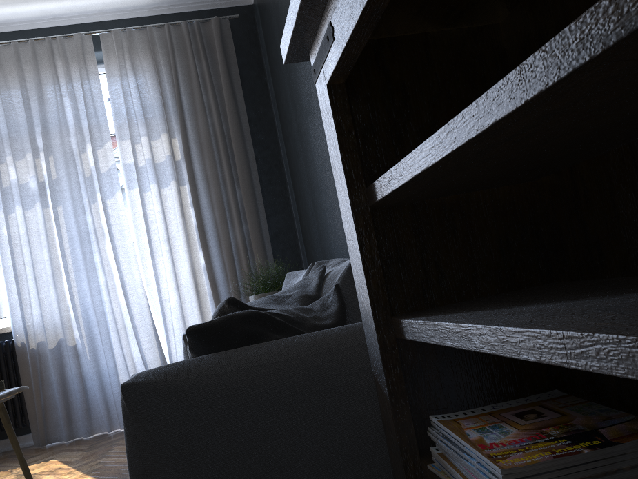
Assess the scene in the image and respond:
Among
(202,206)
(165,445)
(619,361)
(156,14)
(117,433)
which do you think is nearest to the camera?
(619,361)

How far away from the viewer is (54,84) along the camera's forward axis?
4.31 metres

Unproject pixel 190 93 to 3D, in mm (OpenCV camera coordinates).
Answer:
(-934, -1061, 4481)

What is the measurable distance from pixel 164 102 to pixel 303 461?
12.2 ft

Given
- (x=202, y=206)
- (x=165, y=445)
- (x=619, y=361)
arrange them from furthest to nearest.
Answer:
(x=202, y=206) → (x=165, y=445) → (x=619, y=361)

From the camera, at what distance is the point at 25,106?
4.24 m

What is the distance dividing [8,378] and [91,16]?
105 inches

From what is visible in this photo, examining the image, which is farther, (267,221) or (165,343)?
(267,221)

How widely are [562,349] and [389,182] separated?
0.45m

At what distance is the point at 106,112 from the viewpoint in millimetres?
4752

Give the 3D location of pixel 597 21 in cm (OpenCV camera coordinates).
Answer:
(19, -15, 42)

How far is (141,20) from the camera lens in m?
4.66

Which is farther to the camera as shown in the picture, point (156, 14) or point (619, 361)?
point (156, 14)

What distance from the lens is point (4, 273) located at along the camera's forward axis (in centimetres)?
413

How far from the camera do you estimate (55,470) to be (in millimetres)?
3250

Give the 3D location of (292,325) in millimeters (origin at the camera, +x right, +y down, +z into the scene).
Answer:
(-63, 207, 1470)

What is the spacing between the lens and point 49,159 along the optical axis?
4225mm

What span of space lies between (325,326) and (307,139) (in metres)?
2.26

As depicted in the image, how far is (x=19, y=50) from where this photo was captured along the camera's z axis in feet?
14.1

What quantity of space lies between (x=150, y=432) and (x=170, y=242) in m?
3.30

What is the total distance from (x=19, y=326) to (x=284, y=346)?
3504 mm

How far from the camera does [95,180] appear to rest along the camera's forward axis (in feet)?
14.2
